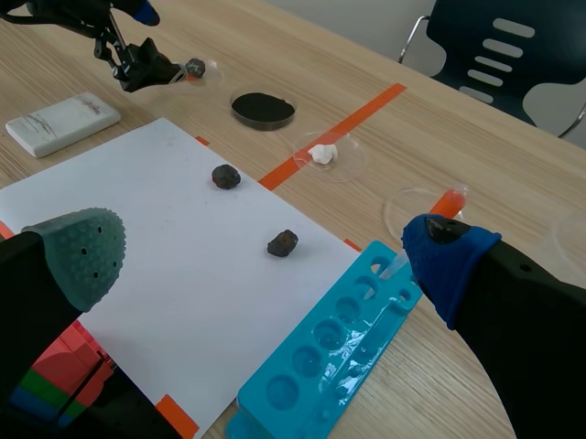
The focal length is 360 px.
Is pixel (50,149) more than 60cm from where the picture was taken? No.
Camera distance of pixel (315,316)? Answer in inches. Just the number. 9.1
